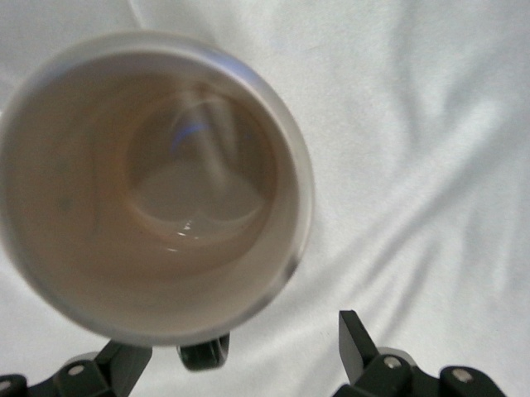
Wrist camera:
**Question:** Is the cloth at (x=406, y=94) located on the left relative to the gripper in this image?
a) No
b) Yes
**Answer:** a)

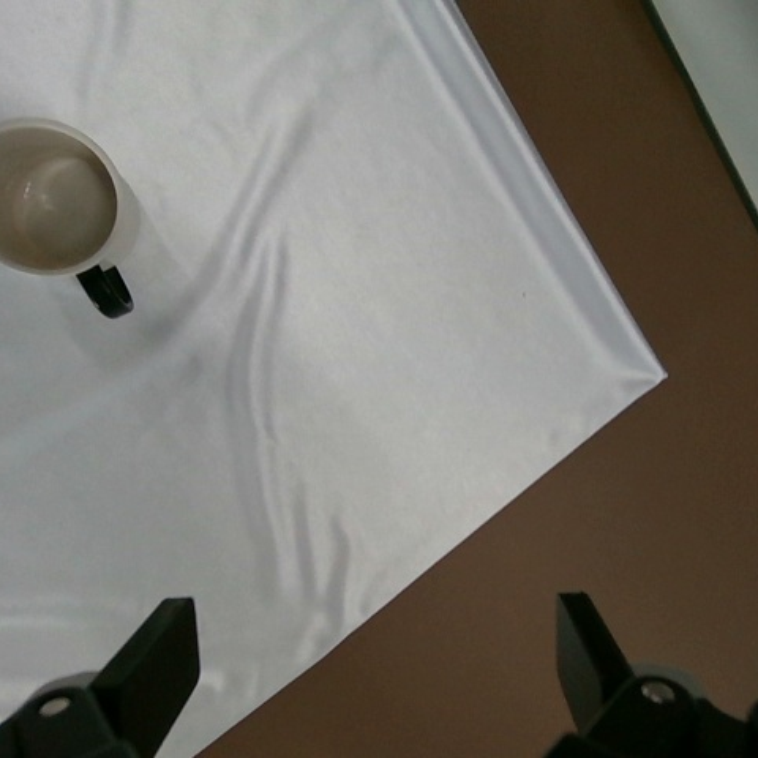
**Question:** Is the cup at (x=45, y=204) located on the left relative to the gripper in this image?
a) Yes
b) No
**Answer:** a)

